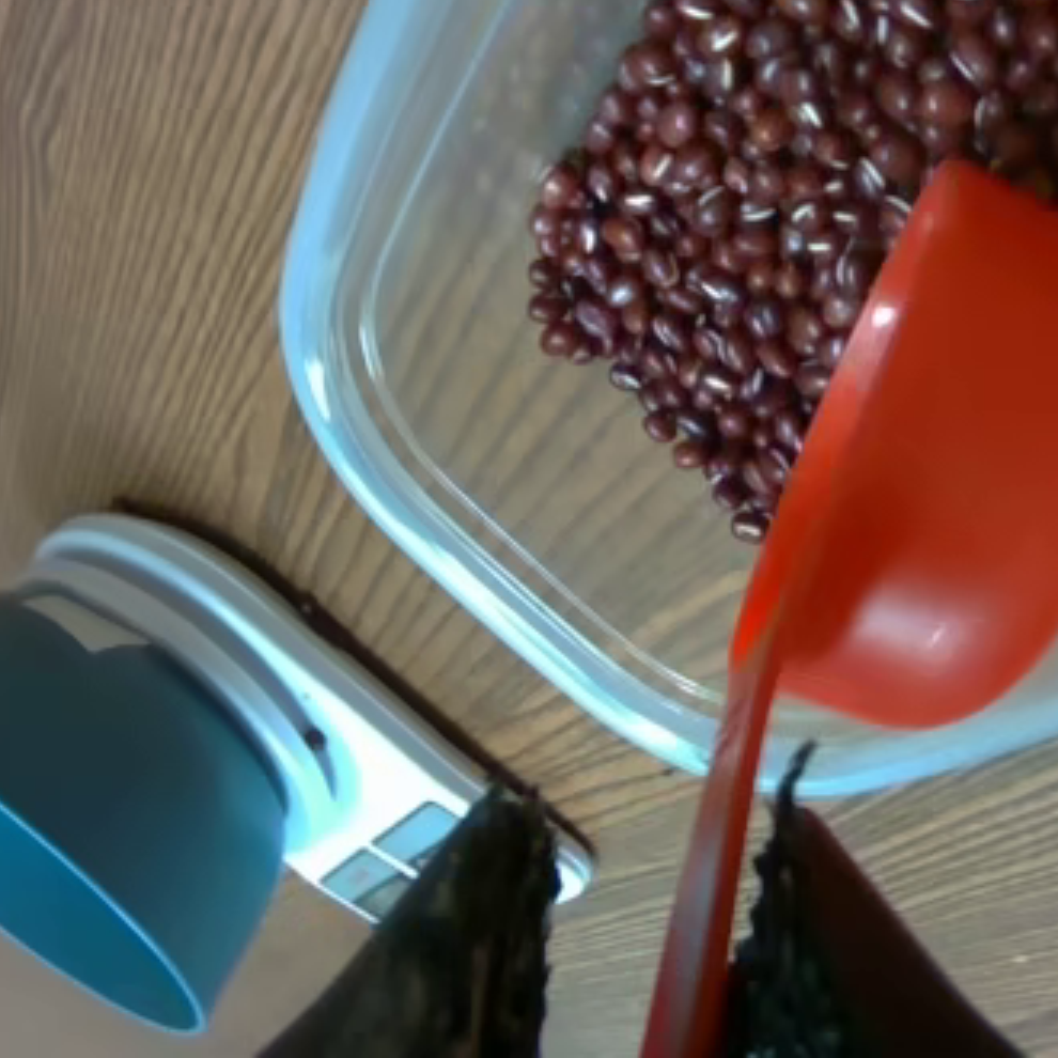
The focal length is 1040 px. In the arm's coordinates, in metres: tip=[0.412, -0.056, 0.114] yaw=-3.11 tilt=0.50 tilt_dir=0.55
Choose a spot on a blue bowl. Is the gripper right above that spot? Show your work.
Blue bowl: at (24, 748)
Where the gripper would land: (777, 650)
Gap right in the image ≈ -0.207 m
Gap up in the image ≈ -0.142 m
Image right, in the arm's axes = (cos(yaw), sin(yaw)) = (cos(-3.11), sin(-3.11)) = (-1.000, -0.032)
Image up, in the arm's axes = (-sin(yaw), cos(yaw)) = (0.032, -1.000)
Move = gap right · image right + gap up · image up = -0.207 · (-1.000, -0.032) + (-0.142) · (0.032, -1.000) = (0.202, 0.149) m
Target = tip + move = (0.412, -0.056) + (0.202, 0.149) = (0.614, 0.093) m
Distance to move = √(0.202² + 0.149²) = 0.251 m
Lined up (within 0.02 m)? 0.251 ≥ 0.02, so no
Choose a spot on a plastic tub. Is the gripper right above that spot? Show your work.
Plastic tub: at (501, 421)
Where the gripper would land: (777, 650)
Gap right in the image ≈ -0.104 m
Gap up in the image ≈ -0.061 m, ignoring height (the point only appears above the landing spot because of the viewpoint)
Image right, in the arm's axes = (cos(yaw), sin(yaw)) = (cos(-3.11), sin(-3.11)) = (-1.000, -0.032)
Image up, in the arm's axes = (-sin(yaw), cos(yaw)) = (0.032, -1.000)
Move = gap right · image right + gap up · image up = -0.104 · (-1.000, -0.032) + (-0.061) · (0.032, -1.000) = (0.102, 0.064) m
Target = tip + move = (0.412, -0.056) + (0.102, 0.064) = (0.514, 0.008) m
Distance to move = √(0.102² + 0.064²) = 0.120 m
Lined up (within 0.02 m)? 0.120 ≥ 0.02, so no
